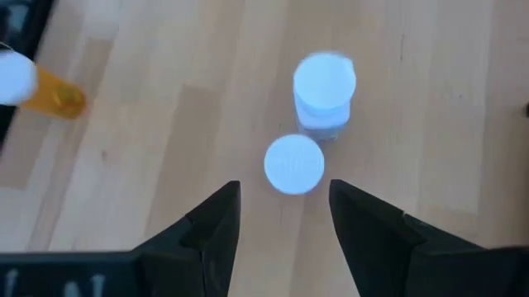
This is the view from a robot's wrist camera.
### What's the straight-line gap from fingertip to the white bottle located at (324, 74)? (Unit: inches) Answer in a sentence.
The distance separating the white bottle located at (324, 74) from the fingertips is 3.6 inches.

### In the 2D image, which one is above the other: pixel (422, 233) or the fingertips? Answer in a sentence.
The fingertips appear above pixel (422, 233) in the 2D image.

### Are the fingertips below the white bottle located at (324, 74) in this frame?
Yes.

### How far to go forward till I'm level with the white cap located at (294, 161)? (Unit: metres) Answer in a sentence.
For the fingertips to be even with the white cap located at (294, 161), the arm must advance 0.058 metres.

